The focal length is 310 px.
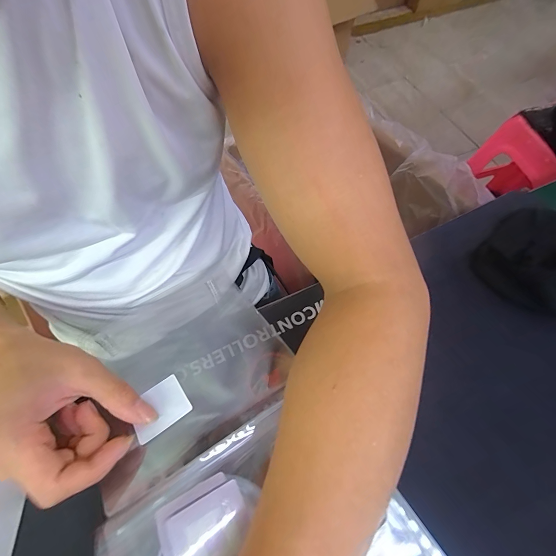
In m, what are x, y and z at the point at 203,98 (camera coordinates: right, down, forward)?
(-0.048, -0.114, 0.195)

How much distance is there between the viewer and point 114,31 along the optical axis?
0.501 feet

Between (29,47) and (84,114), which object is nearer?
(29,47)

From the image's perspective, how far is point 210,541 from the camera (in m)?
0.16

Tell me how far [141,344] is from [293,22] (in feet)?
1.13

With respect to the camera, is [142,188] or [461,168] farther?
[461,168]

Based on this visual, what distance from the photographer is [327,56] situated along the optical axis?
16.8cm

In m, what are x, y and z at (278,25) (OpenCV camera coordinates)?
(0.000, -0.130, 0.157)

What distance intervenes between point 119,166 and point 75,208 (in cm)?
5.1

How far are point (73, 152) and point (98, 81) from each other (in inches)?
1.99

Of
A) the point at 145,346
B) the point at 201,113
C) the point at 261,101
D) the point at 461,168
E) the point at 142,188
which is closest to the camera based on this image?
the point at 261,101

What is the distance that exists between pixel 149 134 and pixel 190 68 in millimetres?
51

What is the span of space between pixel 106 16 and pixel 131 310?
0.26m

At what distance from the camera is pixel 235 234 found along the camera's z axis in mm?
405

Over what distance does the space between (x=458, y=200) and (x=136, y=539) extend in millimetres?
785

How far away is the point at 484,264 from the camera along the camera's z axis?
32.4cm

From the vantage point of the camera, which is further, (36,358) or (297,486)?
(36,358)

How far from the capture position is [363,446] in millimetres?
149

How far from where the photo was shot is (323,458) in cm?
14.7

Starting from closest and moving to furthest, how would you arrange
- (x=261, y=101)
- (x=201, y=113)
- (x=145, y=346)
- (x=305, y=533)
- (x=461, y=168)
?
(x=305, y=533), (x=261, y=101), (x=201, y=113), (x=145, y=346), (x=461, y=168)

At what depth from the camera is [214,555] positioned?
0.16 meters

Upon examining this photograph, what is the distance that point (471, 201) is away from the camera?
0.67 metres

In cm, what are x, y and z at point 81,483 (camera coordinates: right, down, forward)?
(-11.6, 12.1, 18.1)
